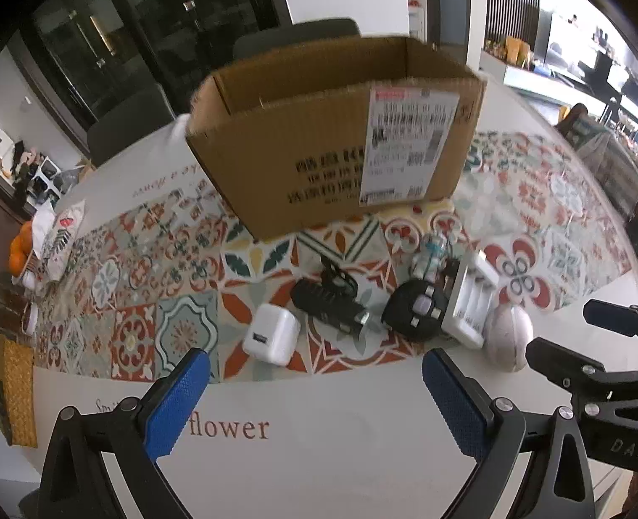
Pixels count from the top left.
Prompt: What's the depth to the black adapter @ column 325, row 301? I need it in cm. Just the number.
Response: 21.2

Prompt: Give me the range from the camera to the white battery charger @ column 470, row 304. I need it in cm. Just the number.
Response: 19.4

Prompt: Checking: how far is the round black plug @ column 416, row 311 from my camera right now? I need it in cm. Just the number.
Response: 19.5

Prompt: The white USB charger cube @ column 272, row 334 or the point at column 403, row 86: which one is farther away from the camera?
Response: white USB charger cube @ column 272, row 334

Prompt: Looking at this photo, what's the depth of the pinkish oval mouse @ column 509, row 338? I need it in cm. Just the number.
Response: 16.6

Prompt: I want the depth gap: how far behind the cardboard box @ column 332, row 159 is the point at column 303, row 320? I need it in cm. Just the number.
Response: 4.0

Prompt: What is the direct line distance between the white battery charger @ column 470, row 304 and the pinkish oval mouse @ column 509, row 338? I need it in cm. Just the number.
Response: 4.8

